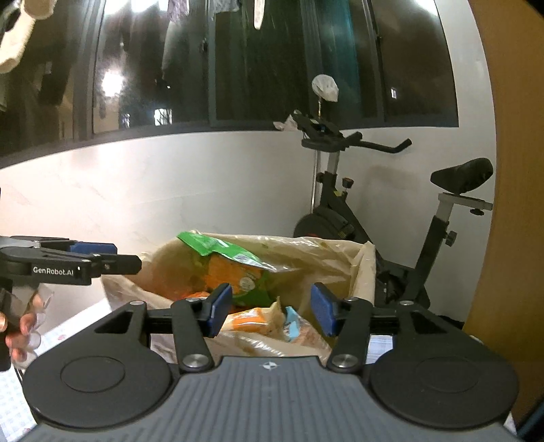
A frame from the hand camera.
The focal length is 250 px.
Query: What depth would a depth sensor at the camera report for the spot at (456,99)? Reply in plain English.
Result: The spot at (456,99) appears at a camera distance of 0.791 m.
Query: Which is further off, the spot at (328,28) or the spot at (407,121)? Reply in plain English.
Result: Of the pair the spot at (328,28) and the spot at (407,121), the one farther out is the spot at (328,28).
Query: please estimate depth for the spot at (111,292)
Reply in plain English.
Result: The image puts the spot at (111,292) at a depth of 0.231 m.
Query: Quick check: how far is the spot at (346,355) from the spot at (206,174)? Reply in plain English.
Result: Straight-line distance, the spot at (346,355) to the spot at (206,174): 1.280 m.
Query: Order the spot at (206,174) and the spot at (346,355) by distance to the camera: which is closest? Reply in plain English.
Result: Of the spot at (206,174) and the spot at (346,355), the lower depth value goes to the spot at (346,355).
